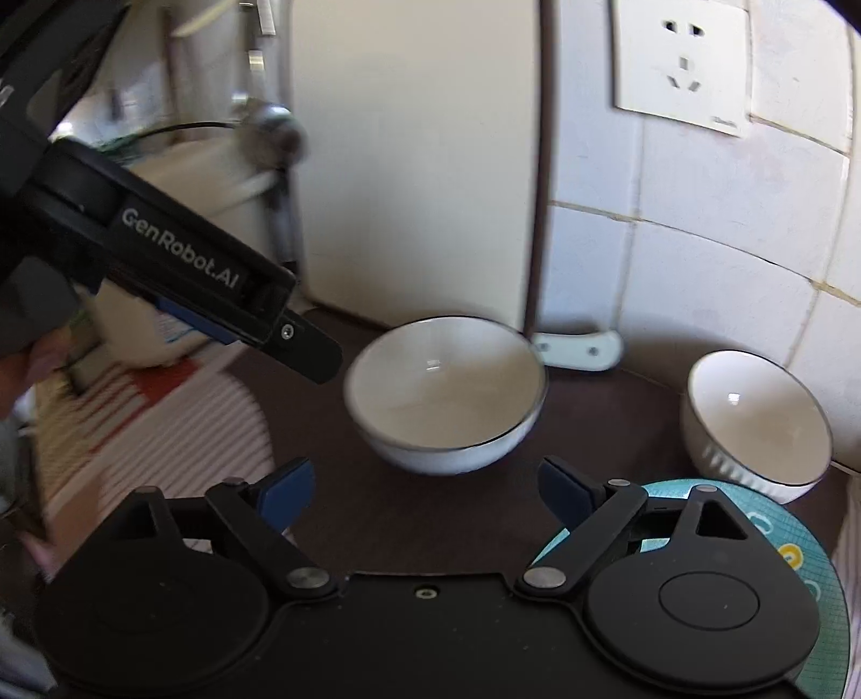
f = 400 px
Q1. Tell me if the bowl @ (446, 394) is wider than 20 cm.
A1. no

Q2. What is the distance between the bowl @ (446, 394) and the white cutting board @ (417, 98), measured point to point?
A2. about 21.9 cm

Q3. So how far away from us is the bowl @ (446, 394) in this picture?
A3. about 27.1 cm

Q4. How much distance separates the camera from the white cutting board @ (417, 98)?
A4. about 24.4 cm

